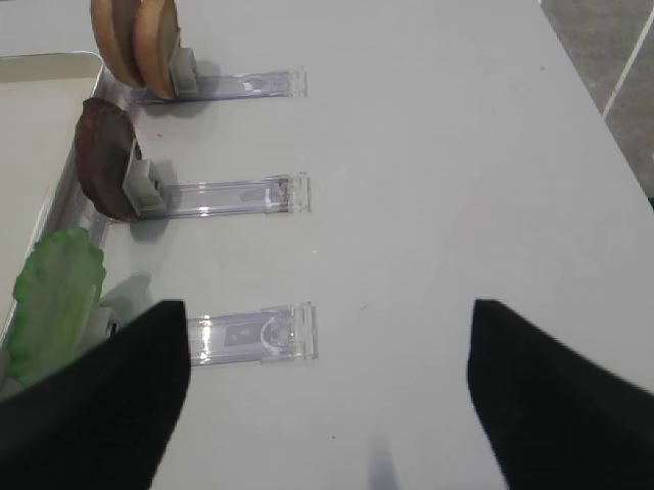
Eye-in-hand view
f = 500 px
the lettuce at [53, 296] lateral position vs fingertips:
15 cm to the left
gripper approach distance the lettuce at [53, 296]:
14 cm
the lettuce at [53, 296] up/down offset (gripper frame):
7 cm down
